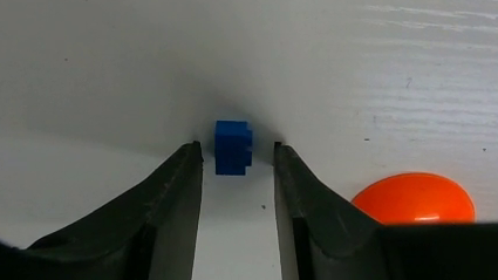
Input: Would someone who claims the orange bowl at (414, 196) lies right of the image centre be mistaken?
Output: no
Input: Moving the orange bowl at (414, 196) the greatest distance sideways to touch a side border, which border, right or left, would it touch?
Output: left
